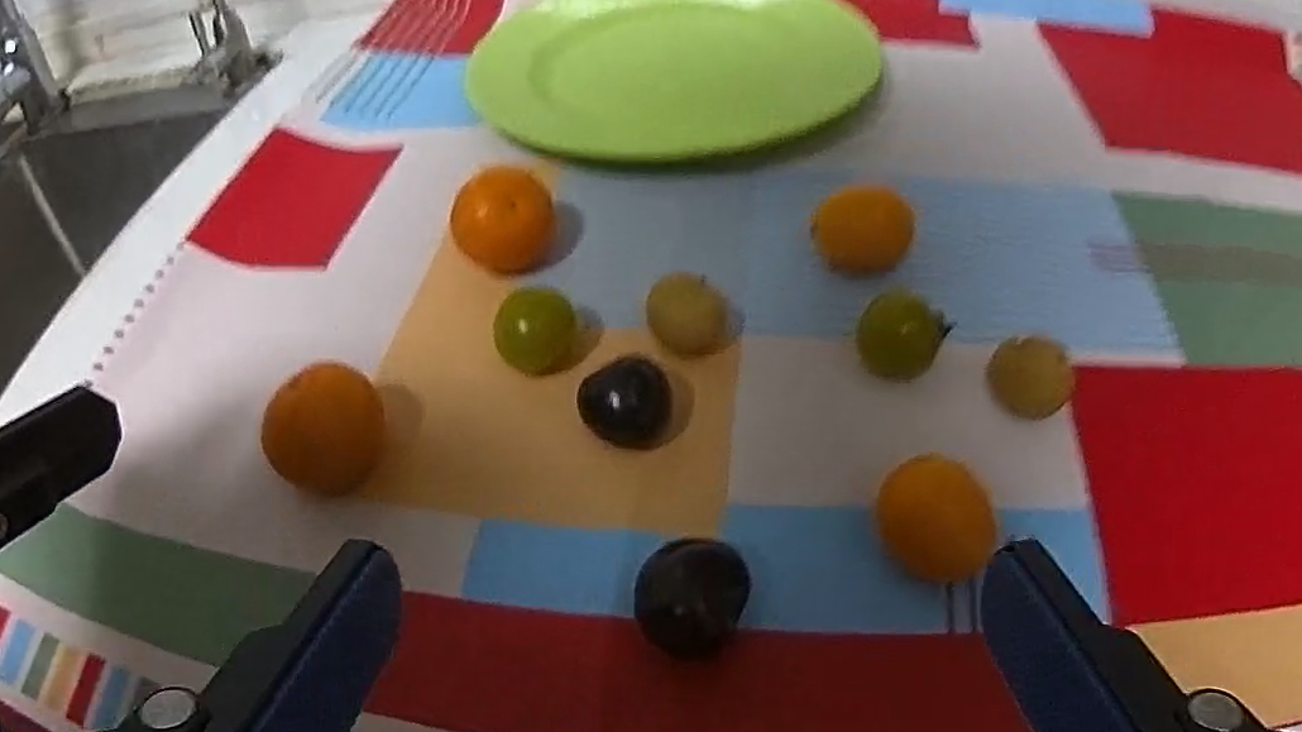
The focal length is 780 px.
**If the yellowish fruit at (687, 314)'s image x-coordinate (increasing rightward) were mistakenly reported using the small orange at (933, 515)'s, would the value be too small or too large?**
too large

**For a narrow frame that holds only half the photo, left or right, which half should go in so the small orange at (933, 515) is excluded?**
left

